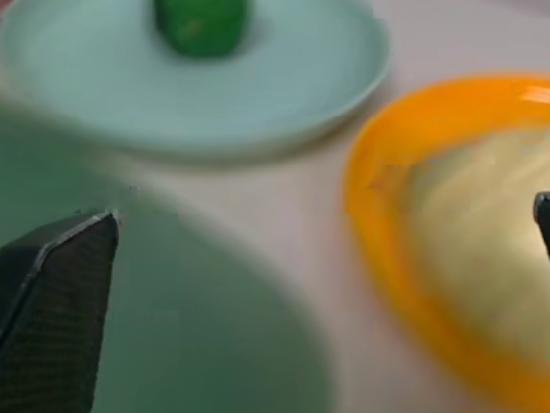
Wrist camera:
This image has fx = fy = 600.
Q: Which has more distance from the camera: point (127, 75) or point (313, 230)?
1) point (127, 75)
2) point (313, 230)
A: 1
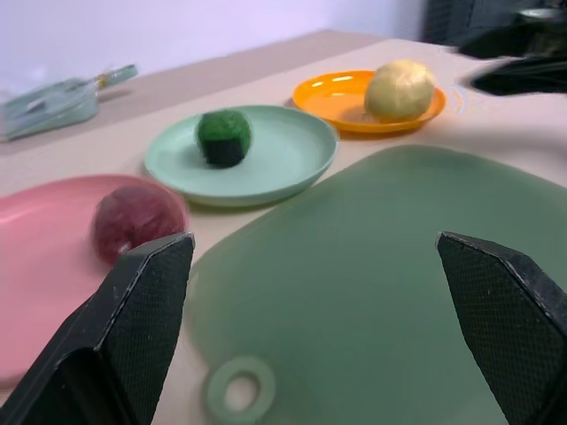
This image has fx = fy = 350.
Q: Which has more distance from the camera: point (155, 384) or point (23, 202)?
1) point (155, 384)
2) point (23, 202)
A: 2
